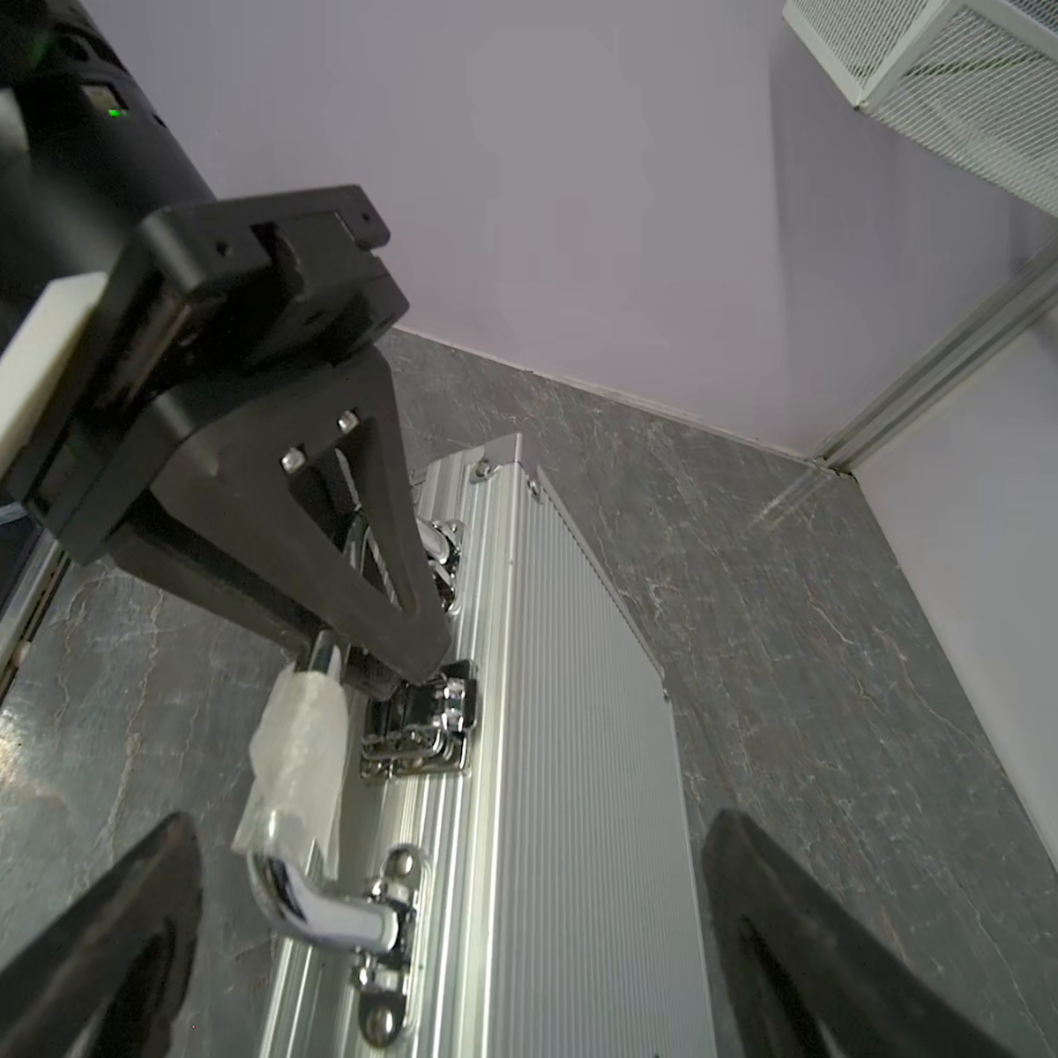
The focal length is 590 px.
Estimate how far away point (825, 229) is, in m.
0.540
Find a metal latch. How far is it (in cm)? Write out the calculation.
Location: (417, 729)
Edge pixels: (364, 726), (476, 713)
Size in the image = sqrt((476 - 364)^2 + (726 - 713)^2) = 113 px
Real size: about 3.0 cm
Depth = focal length * real size / size in the image = 590 * 3.0 / 113 = 15.7 cm
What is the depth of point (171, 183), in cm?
12.6
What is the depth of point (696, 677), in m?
0.426
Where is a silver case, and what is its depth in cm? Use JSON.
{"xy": [558, 931], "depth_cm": 15.1}
